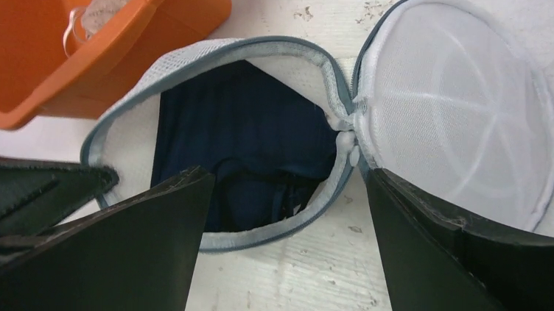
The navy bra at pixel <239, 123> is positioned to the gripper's left.
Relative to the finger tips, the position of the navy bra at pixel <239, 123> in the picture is higher.
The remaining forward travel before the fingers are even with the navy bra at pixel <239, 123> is 6.2 centimeters.
